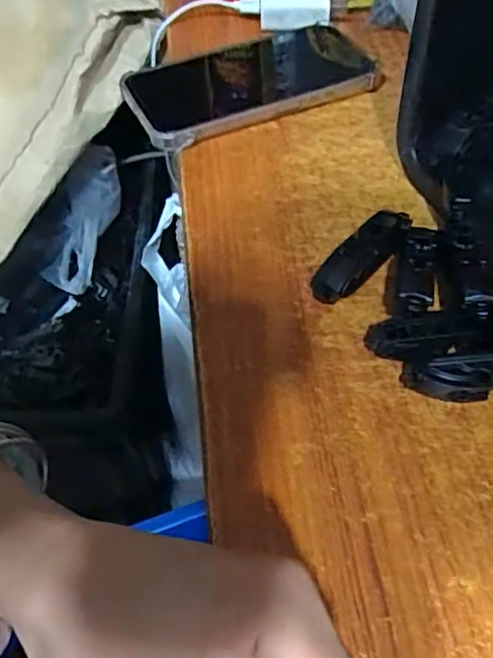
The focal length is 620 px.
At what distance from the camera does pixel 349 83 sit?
1.423ft

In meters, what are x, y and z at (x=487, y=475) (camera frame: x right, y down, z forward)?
(0.106, 0.064, 0.257)

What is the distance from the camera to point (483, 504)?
0.814 ft

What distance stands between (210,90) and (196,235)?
0.307 m

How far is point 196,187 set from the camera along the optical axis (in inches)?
15.24

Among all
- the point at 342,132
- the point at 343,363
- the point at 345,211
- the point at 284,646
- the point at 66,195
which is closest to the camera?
the point at 284,646

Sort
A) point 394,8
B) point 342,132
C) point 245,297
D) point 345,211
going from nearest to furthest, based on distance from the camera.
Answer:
point 245,297 → point 345,211 → point 342,132 → point 394,8

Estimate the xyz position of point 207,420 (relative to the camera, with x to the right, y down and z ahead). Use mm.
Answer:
(-16, 43, 283)

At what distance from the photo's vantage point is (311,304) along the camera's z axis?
323 millimetres

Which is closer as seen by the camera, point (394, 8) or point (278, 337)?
point (278, 337)

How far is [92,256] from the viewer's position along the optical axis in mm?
805

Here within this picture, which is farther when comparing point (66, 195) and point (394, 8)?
point (66, 195)

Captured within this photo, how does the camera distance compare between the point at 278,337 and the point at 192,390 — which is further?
the point at 192,390

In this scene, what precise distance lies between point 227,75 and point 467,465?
450 mm

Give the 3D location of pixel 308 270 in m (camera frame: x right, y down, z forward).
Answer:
(0.035, -0.030, 0.338)

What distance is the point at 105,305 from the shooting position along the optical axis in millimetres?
807

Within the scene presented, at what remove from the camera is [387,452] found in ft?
0.875

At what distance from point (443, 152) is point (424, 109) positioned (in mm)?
28

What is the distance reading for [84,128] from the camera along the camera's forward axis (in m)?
0.672

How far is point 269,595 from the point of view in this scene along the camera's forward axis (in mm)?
150

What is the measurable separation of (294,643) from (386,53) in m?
0.447

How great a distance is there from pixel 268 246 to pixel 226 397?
0.103 m

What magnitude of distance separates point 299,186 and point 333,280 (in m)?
0.090
